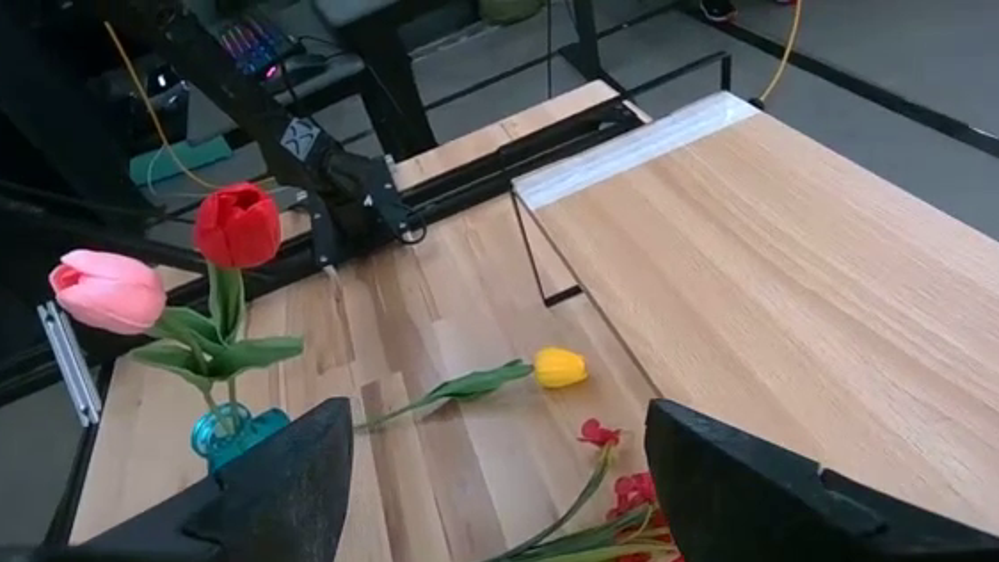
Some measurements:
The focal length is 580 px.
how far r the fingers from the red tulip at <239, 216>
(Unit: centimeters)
My estimate: 15.3 cm.
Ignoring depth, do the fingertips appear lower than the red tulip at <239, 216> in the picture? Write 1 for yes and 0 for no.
1.
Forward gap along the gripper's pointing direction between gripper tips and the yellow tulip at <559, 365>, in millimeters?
352 mm forward.
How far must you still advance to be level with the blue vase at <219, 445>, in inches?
That'd be 10.5 in.
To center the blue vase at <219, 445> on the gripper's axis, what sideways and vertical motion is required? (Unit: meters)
The in-plane displacement from the gripper axis to the blue vase at <219, 445> amounts to 0.184 m left and 0.178 m down.
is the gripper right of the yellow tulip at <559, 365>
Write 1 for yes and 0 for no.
0
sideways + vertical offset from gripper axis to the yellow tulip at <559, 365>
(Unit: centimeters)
To line the gripper up with the yellow tulip at <559, 365> in its own frame, it should move 7.8 cm right and 15.3 cm down.
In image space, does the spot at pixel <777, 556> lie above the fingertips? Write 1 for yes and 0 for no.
0.
